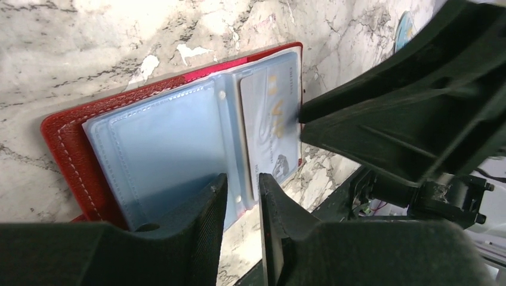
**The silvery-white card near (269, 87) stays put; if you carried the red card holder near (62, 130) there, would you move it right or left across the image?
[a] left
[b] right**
[b] right

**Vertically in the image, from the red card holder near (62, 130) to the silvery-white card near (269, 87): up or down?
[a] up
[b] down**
[a] up

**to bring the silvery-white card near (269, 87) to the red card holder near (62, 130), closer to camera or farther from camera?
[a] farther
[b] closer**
[b] closer

